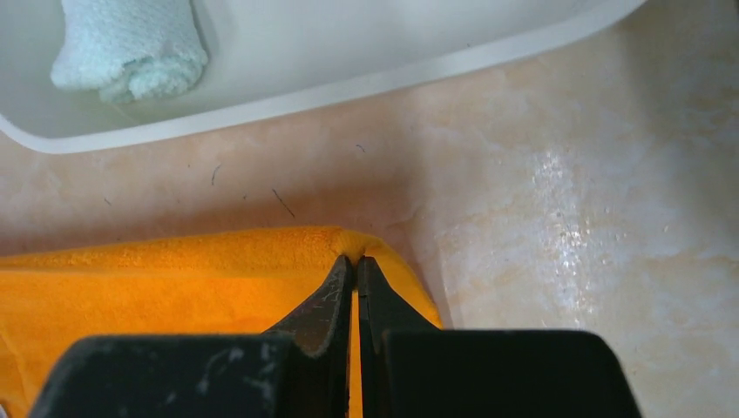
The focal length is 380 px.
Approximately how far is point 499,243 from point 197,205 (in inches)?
8.29

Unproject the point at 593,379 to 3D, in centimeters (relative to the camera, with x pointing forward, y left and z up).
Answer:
(3.2, -1.9, -1.4)

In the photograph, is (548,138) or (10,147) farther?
(10,147)

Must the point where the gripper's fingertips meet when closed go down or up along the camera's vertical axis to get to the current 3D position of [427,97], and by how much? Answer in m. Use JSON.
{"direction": "up", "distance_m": 0.088}

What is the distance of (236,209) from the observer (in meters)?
0.27

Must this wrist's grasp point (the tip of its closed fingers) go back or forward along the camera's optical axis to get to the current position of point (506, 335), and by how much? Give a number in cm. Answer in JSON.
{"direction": "back", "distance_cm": 11.5}

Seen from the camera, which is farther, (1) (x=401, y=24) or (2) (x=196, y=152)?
(2) (x=196, y=152)

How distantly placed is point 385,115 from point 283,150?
72mm

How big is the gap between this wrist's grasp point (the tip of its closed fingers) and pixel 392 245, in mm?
95

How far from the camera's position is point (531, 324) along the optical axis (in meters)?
0.23

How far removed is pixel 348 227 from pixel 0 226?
1.045 feet

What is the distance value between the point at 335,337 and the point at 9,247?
0.40 metres

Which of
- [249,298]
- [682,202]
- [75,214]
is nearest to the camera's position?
[682,202]

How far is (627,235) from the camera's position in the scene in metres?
0.21

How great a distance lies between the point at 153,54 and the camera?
211 millimetres

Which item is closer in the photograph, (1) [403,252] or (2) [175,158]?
(1) [403,252]

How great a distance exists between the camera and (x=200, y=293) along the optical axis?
0.27 metres

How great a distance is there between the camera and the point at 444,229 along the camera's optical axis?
233mm

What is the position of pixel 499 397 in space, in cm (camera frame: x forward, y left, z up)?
(3.1, -1.1, -1.5)

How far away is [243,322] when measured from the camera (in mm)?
264

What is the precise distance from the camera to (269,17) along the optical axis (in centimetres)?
23.5

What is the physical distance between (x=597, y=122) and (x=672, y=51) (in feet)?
0.15

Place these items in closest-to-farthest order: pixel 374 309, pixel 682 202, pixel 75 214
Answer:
pixel 374 309, pixel 682 202, pixel 75 214

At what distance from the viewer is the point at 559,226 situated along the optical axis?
0.22m

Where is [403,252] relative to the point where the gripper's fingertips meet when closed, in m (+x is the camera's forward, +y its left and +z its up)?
(0.092, -0.025, -0.005)

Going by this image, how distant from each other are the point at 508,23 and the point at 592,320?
0.18 metres

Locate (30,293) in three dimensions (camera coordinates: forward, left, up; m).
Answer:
(0.312, 0.285, -0.068)
